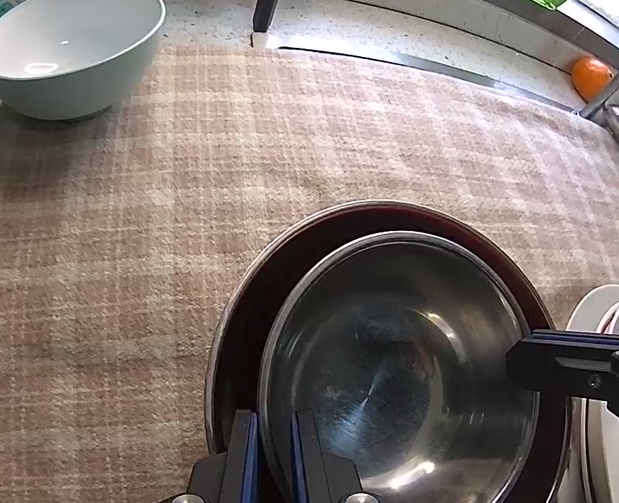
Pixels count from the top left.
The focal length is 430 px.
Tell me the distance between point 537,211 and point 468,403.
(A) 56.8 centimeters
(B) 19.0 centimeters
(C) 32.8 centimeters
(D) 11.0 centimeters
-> B
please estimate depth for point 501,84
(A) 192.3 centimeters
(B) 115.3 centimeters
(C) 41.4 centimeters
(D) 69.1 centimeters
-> C
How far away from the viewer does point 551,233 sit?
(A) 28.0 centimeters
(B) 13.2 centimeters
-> A
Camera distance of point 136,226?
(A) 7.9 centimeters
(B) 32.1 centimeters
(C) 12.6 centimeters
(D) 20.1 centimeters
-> D
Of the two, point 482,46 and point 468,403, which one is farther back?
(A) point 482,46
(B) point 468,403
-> A
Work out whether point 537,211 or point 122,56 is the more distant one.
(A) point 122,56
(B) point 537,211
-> B
